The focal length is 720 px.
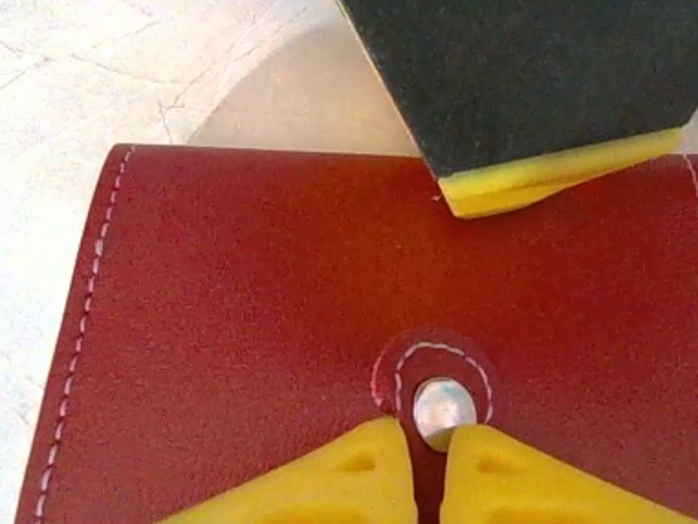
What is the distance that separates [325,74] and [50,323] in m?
0.069

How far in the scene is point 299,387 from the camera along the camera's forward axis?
0.356 feet

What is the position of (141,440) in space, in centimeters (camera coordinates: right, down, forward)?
(-2.9, 2.5, 10.8)

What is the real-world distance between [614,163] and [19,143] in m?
0.112

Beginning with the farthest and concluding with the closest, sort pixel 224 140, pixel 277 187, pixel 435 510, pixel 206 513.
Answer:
1. pixel 224 140
2. pixel 277 187
3. pixel 435 510
4. pixel 206 513

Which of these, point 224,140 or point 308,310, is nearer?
point 308,310

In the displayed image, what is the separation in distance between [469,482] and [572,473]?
0.011 metres

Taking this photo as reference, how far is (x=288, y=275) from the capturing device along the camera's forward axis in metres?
0.114

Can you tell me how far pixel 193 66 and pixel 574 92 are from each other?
0.089 metres

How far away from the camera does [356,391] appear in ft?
0.354

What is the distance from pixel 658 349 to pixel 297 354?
0.182 feet

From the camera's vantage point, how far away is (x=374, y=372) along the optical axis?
10.8cm

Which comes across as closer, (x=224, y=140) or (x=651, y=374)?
(x=651, y=374)

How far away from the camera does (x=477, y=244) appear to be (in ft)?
0.377

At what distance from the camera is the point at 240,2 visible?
14.9 centimetres

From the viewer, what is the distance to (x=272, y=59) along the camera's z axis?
0.477ft

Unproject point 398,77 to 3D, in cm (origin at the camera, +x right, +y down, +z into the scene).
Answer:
(0.5, -1.9, 7.4)

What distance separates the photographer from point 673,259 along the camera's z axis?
11.4 centimetres

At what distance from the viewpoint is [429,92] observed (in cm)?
7.6

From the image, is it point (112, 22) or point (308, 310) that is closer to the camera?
point (308, 310)

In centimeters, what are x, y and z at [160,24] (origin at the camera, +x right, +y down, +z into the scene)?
(-3.9, -4.9, 14.9)

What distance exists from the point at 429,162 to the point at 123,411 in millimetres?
59

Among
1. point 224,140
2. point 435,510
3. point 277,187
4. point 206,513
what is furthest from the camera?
point 224,140
